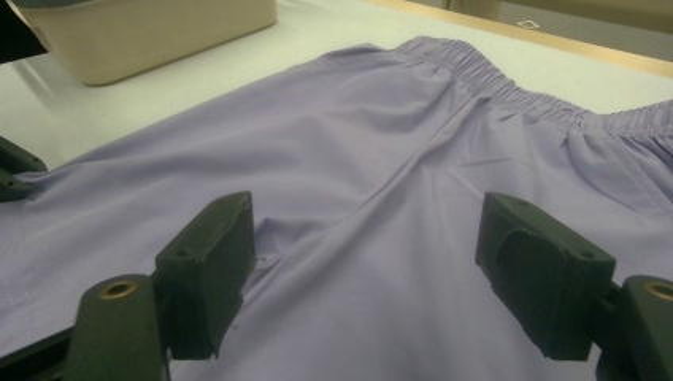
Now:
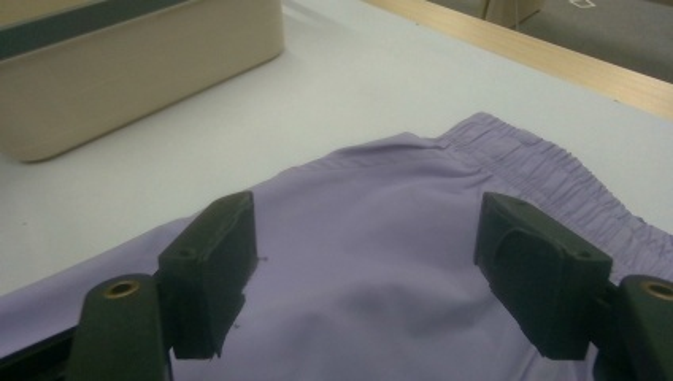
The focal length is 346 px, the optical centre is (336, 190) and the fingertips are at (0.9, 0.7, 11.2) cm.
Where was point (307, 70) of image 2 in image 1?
[296, 32]
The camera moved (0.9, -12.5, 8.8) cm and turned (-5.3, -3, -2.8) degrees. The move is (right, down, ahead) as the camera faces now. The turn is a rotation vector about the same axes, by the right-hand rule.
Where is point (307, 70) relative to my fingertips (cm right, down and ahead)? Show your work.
Same point in image 1: (296, 32)
Lens distortion: small
Corrected for the turn = (296, 32) rotated by (5.3, 3, 2.8) degrees = (322, -9)
Disparity in y = -9 - 70 = -79 px
Pixels from centre = -9 - 190 = -199 px
Depth = (focal length * move down - pixels from centre * move ahead) / disparity = (346 * (-12.5) - (-199) * 8.8) / (-79) = (-4325 - (-1751.2)) / (-79) = -2573.8 / (-79) = 32.6 cm
Right of the camera = (x - centre x) * depth / focal length = (307 - 336) * 32.6 / 346 = -2.7 cm
Down from the camera = (y - centre y) * depth / focal length = (70 - 190) * 32.6 / 346 = -11.3 cm
Offset = (right, down, depth) - fingertips = (-2.7, -11.3, 32.6) - (0.9, 0.7, 11.2) = (-3.6, -12.0, 21.4) cm
Would the fingertips close on that exact spot? no
